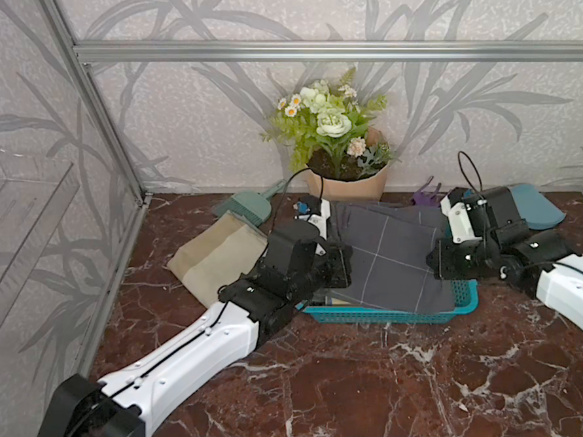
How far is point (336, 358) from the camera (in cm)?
95.3
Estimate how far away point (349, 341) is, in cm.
97.0
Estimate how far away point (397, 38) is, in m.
0.974
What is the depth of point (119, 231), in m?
1.201
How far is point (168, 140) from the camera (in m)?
1.157
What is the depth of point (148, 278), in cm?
107.0
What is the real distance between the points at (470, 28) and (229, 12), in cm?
47.0
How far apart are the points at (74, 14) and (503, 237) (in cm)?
88.3
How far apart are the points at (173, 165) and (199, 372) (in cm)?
82.1
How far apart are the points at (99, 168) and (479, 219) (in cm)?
88.3
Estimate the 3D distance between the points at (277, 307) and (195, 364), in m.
0.132
